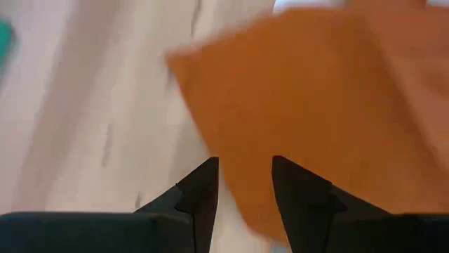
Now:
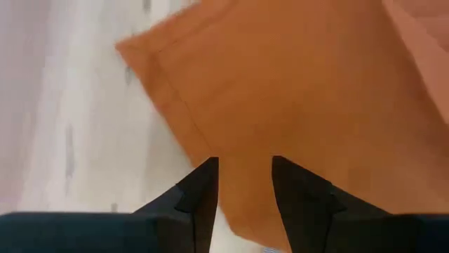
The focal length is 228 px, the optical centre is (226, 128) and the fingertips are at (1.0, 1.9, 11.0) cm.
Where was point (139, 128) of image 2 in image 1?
[171, 126]
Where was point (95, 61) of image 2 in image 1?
[143, 67]
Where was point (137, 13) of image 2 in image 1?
[184, 35]
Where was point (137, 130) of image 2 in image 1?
[170, 128]
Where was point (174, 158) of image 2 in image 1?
[199, 154]
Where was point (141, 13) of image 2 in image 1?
[188, 35]
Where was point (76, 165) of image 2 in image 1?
[110, 157]
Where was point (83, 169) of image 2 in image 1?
[116, 162]
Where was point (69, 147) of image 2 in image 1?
[107, 141]
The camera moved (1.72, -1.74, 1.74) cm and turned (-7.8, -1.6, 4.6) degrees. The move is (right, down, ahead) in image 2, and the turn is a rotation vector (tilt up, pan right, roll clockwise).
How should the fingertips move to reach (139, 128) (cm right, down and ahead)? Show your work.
Match in image 1: (171, 126)
Lens distortion: small
Without the rotation = (171, 126) rotated by (7.8, 1.6, -4.6) degrees = (176, 99)
Shift in x = 176 − 139 = 37 px
Pixels from centre = 176 − 226 = -50 px
Depth = (focal length × move right − pixels from centre × move ahead) / shift = (228 × 1.72 − (-50) × 1.74) / 37 = (392.16 − (-87)) / 37 = 479.16 / 37 = 13.0 cm
Right of the camera = (x − centre x) × depth / focal length = (139 − 226) × 13.0 / 228 = -5.0 cm
Down from the camera = (y − centre y) × depth / focal length = (128 − 128) × 13.0 / 228 = 0.0 cm
From the fingertips = (right, down, depth) − fingertips = (-5.0, 0.0, 13.0) − (1.0, 1.9, 11.0) = (-6.0, -1.9, 2.0) cm
Is that point where the fingertips would close? no
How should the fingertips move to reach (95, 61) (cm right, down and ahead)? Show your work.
Match in image 1: (143, 67)
Lens distortion: small
Without the rotation = (143, 67) rotated by (7.8, 1.6, -4.6) degrees = (141, 40)
Shift in x = 141 − 95 = 46 px
Pixels from centre = 141 − 226 = -85 px
Depth = (focal length × move right − pixels from centre × move ahead) / shift = (228 × 1.72 − (-85) × 1.74) / 46 = (392.16 − (-147.9)) / 46 = 540.06 / 46 = 11.7 cm
Right of the camera = (x − centre x) × depth / focal length = (95 − 226) × 11.7 / 228 = -6.7 cm
Down from the camera = (y − centre y) × depth / focal length = (61 − 128) × 11.7 / 228 = -3.4 cm
From the fingertips = (right, down, depth) − fingertips = (-6.7, -3.4, 11.7) − (1.0, 1.9, 11.0) = (-7.7, -5.3, 0.7) cm
Is that point where the fingertips would close? no
